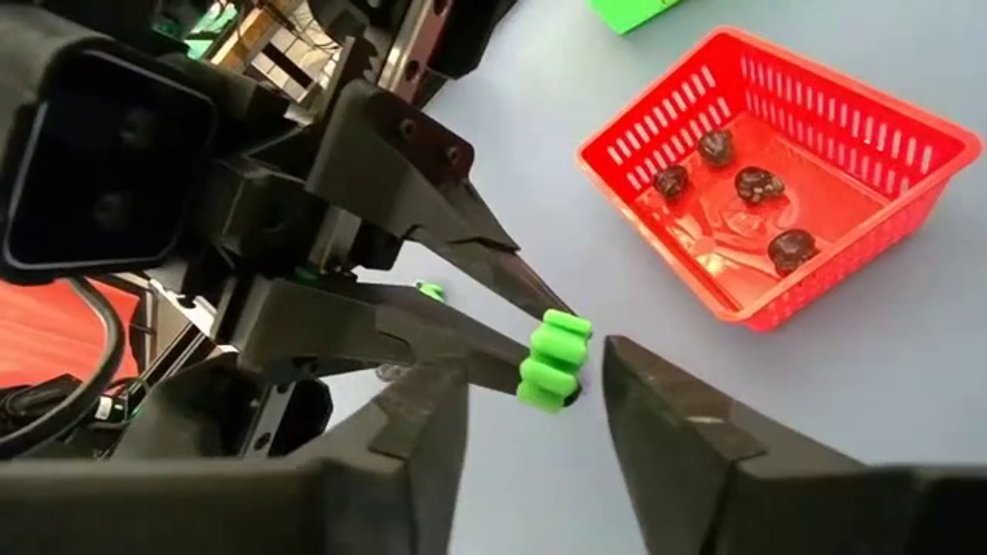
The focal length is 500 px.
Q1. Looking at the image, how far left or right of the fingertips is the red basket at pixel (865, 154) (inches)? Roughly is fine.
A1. 7 right

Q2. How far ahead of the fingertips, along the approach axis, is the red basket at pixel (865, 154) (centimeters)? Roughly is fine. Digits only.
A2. 15

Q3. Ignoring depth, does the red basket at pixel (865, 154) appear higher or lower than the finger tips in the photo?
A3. higher

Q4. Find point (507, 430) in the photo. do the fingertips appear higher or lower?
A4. higher

